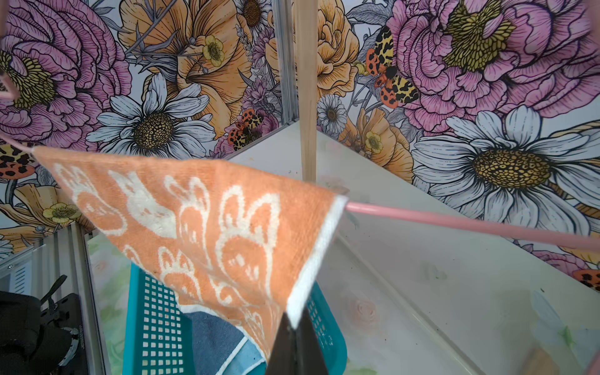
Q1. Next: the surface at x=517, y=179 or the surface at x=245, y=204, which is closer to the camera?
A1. the surface at x=245, y=204

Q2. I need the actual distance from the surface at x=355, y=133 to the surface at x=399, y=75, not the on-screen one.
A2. 196 millimeters

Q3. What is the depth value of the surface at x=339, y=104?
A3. 626 millimeters

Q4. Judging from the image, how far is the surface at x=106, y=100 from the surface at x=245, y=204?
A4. 558 millimeters

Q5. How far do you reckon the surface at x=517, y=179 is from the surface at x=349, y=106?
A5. 392 millimeters

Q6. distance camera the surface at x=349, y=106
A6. 599 millimeters

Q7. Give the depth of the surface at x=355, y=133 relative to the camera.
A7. 633 millimeters

